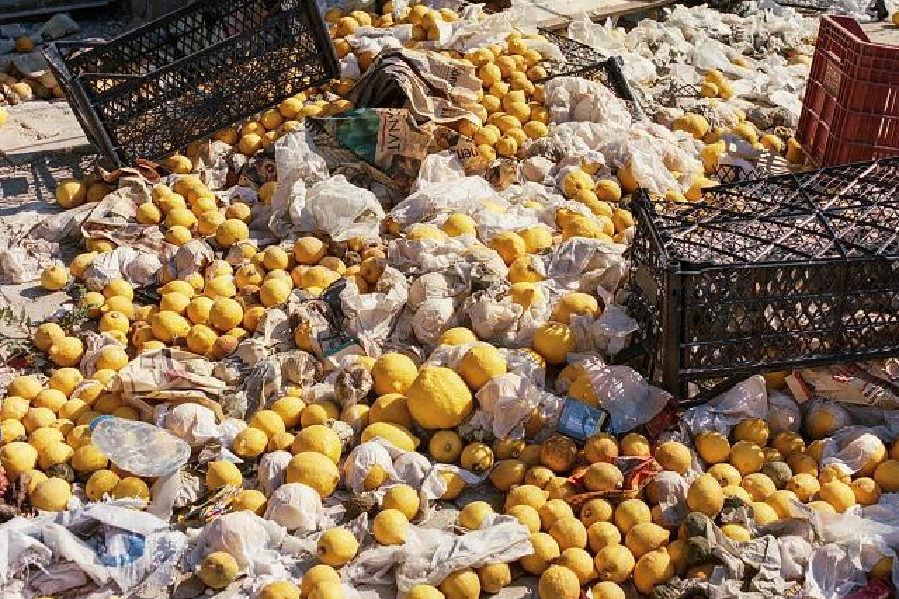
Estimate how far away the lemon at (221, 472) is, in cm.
354.3
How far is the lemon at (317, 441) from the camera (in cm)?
364.8
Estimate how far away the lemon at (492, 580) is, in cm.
319.3
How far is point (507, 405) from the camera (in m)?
3.752
